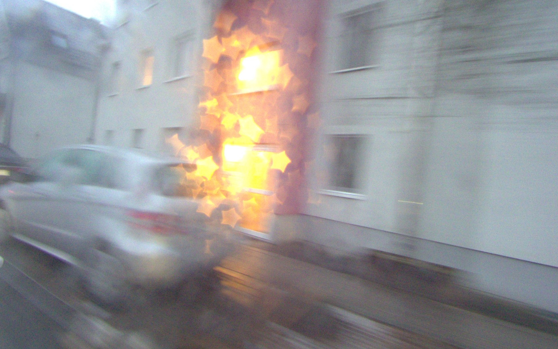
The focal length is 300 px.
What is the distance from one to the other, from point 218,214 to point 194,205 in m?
0.38

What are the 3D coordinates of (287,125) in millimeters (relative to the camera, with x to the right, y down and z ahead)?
(190, -1045, 6666)

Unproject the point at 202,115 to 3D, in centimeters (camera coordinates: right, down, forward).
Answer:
(-206, -152, 799)

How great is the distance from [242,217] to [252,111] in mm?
4037

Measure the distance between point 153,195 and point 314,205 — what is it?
4720mm

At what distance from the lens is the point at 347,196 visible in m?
6.51

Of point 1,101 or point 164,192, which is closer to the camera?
point 164,192

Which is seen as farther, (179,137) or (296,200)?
(179,137)

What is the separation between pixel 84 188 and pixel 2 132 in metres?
17.3

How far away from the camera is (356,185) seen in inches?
257

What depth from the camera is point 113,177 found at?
3233mm

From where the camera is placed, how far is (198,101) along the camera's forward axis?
26.0ft

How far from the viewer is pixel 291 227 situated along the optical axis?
6938 millimetres

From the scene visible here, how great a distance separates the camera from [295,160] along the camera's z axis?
683 centimetres

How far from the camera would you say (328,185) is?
702 cm

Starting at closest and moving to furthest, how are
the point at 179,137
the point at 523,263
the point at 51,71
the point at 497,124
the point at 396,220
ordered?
the point at 523,263
the point at 497,124
the point at 396,220
the point at 179,137
the point at 51,71

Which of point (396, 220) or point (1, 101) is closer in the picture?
point (396, 220)

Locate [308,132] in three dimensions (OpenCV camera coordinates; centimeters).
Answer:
(71, -97, 712)

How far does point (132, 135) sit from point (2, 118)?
10.3 m

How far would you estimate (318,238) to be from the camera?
6.97 meters

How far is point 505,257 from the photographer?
463 centimetres

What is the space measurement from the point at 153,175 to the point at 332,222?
4599mm

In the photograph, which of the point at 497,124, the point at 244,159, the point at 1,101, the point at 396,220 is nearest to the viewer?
the point at 497,124
